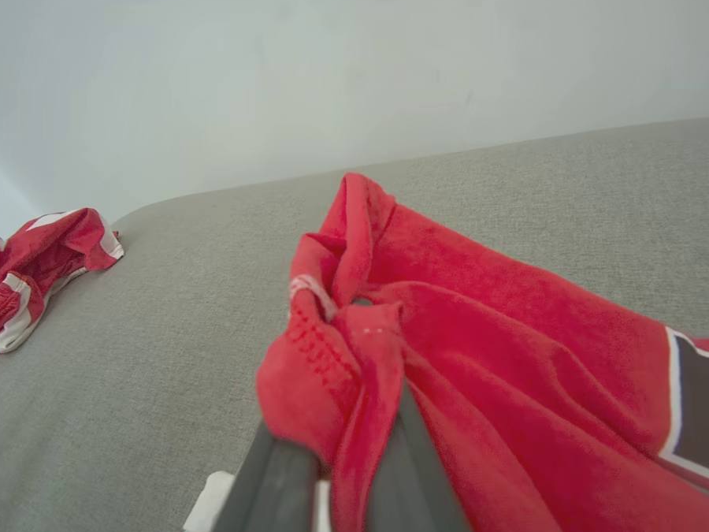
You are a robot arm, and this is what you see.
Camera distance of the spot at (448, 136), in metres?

0.548 metres

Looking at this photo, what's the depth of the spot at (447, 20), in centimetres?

46.5 centimetres

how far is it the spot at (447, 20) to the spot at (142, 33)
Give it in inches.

17.9 inches

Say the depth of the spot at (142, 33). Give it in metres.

0.605 metres

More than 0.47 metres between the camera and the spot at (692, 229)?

nope

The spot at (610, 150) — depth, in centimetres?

30.5 centimetres

